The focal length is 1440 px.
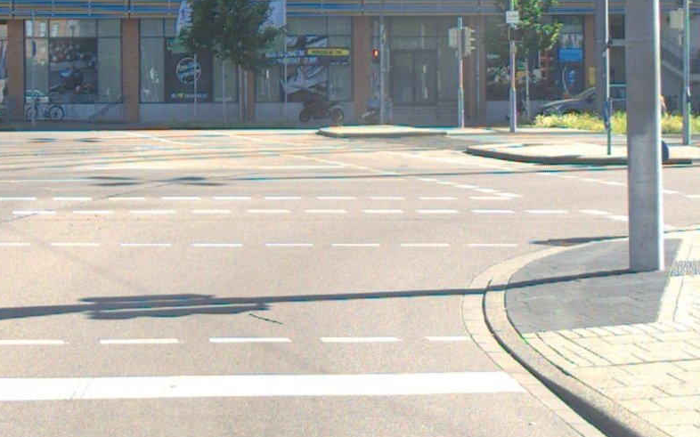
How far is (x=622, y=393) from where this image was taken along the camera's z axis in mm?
7410

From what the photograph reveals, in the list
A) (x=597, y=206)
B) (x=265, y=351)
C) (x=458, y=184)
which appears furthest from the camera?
(x=458, y=184)

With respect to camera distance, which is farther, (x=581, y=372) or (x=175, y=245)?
(x=175, y=245)

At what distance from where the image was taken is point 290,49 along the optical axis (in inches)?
2619

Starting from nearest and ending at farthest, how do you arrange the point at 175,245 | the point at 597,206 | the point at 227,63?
the point at 175,245 < the point at 597,206 < the point at 227,63

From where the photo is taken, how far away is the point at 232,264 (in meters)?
12.7

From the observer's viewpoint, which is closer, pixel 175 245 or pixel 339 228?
pixel 175 245

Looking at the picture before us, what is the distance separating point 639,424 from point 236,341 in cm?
288

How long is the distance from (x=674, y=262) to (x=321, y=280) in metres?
3.06

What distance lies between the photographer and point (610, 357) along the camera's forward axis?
27.7 ft

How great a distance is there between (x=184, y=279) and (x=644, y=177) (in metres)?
12.9

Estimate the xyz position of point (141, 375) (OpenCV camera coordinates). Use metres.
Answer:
(-1.13, 0.81, 7.83)

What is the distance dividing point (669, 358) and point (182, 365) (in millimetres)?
2701

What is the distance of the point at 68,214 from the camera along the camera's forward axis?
16.3 meters

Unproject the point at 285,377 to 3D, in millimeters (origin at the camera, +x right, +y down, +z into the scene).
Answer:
(-350, 811, 7808)

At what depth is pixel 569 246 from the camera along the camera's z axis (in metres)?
14.5

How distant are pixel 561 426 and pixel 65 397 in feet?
7.98

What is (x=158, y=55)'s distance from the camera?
217 ft

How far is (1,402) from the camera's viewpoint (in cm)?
700

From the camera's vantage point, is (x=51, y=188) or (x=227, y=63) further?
(x=227, y=63)

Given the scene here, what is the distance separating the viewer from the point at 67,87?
6579 cm

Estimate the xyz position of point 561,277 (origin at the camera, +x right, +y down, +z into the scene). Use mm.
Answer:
(1687, 439, 11851)

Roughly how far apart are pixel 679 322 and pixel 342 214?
7.85 m
